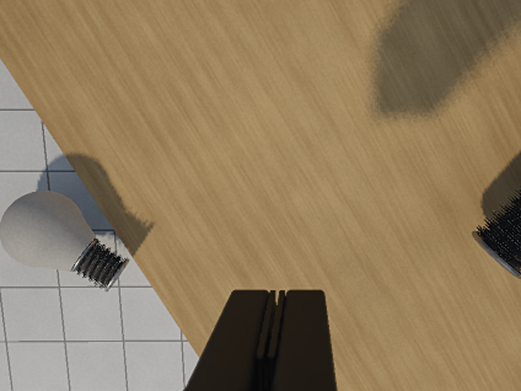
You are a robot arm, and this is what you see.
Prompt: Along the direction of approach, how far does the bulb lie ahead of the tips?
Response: 2.0 inches

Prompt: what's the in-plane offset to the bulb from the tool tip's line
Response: left 2.6 inches, up 0.0 inches

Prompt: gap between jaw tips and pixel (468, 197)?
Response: 3.5 inches

